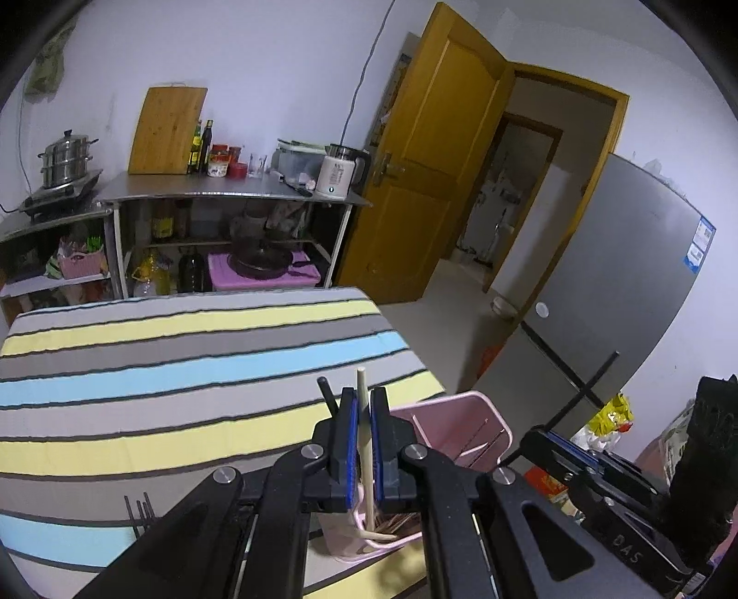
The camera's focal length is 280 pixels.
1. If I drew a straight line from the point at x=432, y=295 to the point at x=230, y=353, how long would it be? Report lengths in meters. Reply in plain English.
The real-world distance between the point at x=432, y=295 and the point at x=230, y=353 is approximately 2.188 m.
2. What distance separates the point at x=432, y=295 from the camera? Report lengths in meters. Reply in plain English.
The image puts the point at x=432, y=295 at a depth of 2.397 m.
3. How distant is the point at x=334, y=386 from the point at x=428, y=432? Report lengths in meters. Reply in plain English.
A string stretched from the point at x=428, y=432 to the point at x=334, y=386 would measure 0.171 m.
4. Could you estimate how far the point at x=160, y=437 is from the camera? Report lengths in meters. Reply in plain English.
The depth of the point at x=160, y=437 is 0.233 m.
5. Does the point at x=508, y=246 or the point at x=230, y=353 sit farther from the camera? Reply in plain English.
Checking the point at x=508, y=246 against the point at x=230, y=353, the farther from the camera turns out to be the point at x=508, y=246.
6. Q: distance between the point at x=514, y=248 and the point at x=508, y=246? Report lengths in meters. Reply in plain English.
The distance of the point at x=514, y=248 from the point at x=508, y=246 is about 0.077 m.
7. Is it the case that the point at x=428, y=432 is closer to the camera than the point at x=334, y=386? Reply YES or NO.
YES
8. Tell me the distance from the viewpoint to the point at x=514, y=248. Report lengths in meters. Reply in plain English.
From the viewpoint of this photo, the point at x=514, y=248 is 2.584 m away.
